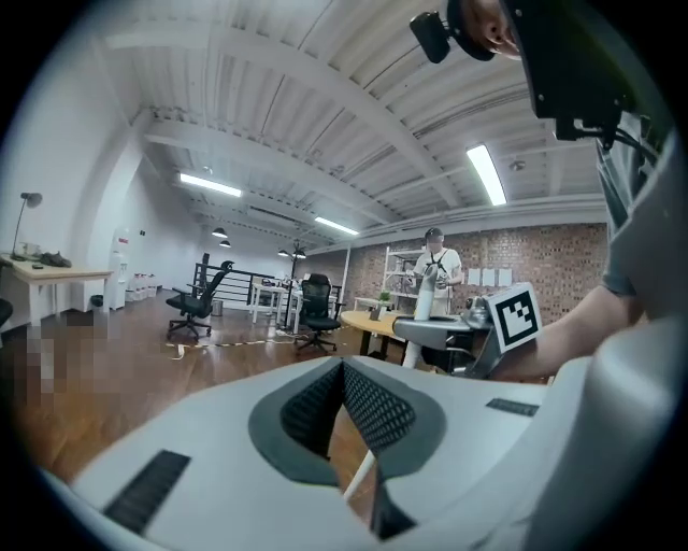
Question: i need the depth for pixel (x=289, y=142)
Answer: about 8.3 feet

Question: How much more distant from the viewpoint is pixel (x=380, y=266) than pixel (x=473, y=199)?
Answer: about 7.9 feet

Question: Let me check the distance from pixel (x=410, y=177) to pixel (x=380, y=266).
Answer: about 10.3 feet

Question: Which is further into the scene, pixel (x=261, y=199) or pixel (x=410, y=177)?
Answer: pixel (x=261, y=199)

Question: What depth would a depth sensor at the camera report for pixel (x=229, y=335)?
Answer: about 8.5 feet

Question: Does the gap between the lens and pixel (x=384, y=223) exceed 7.5 feet? Answer yes or no.
Answer: yes

Question: I need the actual distance from pixel (x=289, y=142) to pixel (x=384, y=223), not the on-screen one.
Answer: about 10.9 feet

